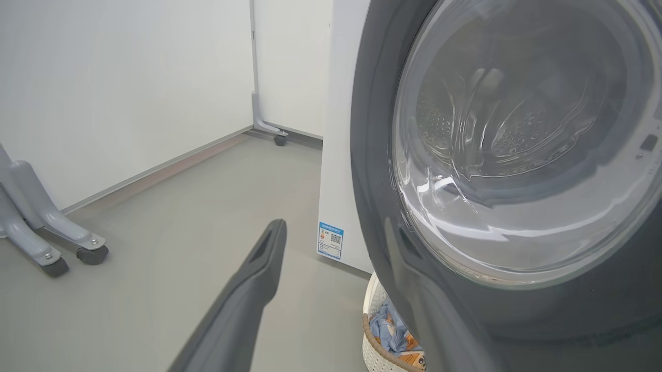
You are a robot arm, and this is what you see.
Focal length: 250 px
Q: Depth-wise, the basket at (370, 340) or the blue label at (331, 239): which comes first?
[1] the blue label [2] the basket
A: [2] the basket
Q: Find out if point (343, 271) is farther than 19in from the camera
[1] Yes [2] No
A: [1] Yes
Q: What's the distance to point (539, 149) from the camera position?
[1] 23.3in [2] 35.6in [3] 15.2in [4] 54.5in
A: [3] 15.2in
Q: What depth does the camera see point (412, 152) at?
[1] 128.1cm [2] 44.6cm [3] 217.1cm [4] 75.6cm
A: [2] 44.6cm
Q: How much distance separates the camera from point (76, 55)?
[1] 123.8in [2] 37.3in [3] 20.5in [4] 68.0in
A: [3] 20.5in
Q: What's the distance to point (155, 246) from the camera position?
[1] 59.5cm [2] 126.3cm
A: [1] 59.5cm
